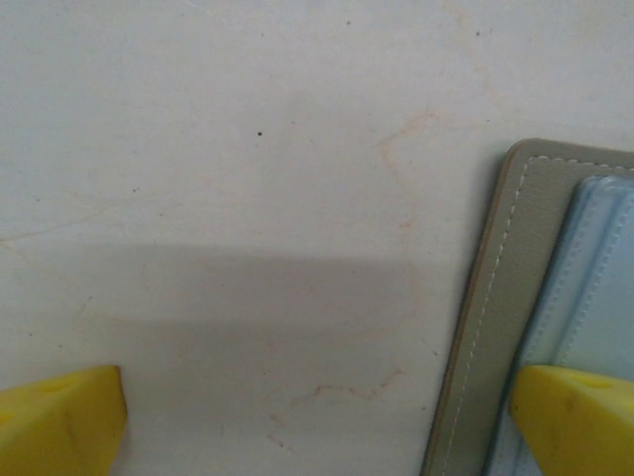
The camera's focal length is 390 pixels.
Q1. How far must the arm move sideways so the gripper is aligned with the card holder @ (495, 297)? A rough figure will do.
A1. With respect to the gripper tips, the lateral displacement of the card holder @ (495, 297) is 0.04 m right.

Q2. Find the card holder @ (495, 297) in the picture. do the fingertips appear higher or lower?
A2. The fingertips are lower in the picture.

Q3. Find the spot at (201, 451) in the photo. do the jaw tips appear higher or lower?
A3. The jaw tips are higher in the photo.

